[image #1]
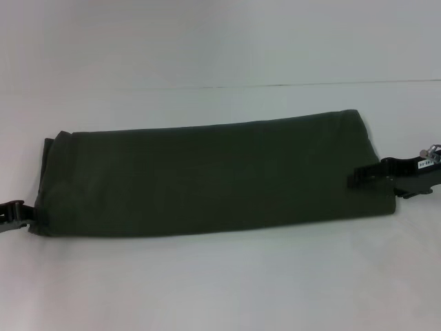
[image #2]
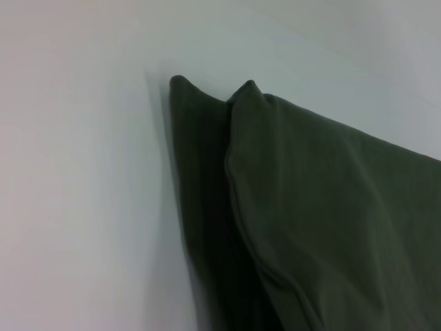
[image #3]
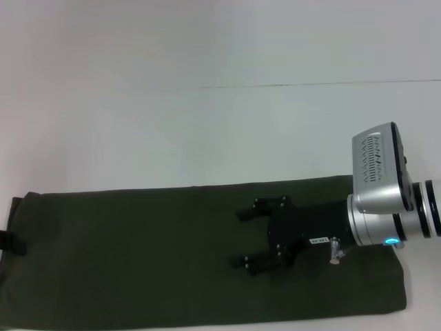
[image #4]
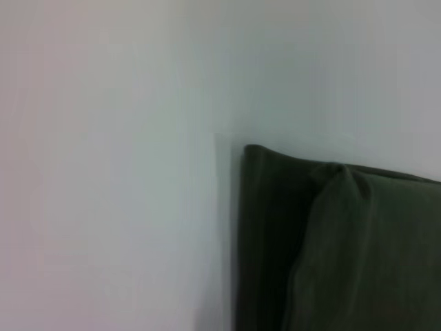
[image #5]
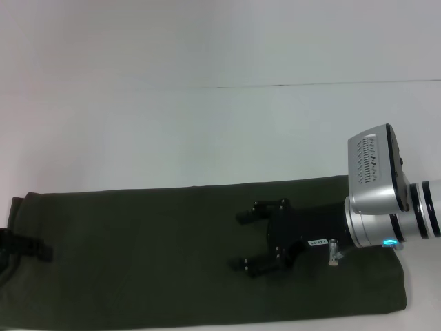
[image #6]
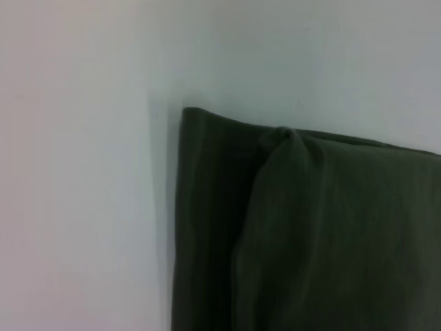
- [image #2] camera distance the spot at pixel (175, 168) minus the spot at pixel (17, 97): 4 cm
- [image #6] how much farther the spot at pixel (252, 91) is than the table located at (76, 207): 6 cm
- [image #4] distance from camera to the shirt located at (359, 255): 23 cm
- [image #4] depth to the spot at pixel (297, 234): 22 cm
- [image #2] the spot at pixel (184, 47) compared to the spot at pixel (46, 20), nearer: The spot at pixel (46, 20)
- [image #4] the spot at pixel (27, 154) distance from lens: 17 cm
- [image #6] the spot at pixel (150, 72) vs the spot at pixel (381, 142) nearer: The spot at pixel (150, 72)
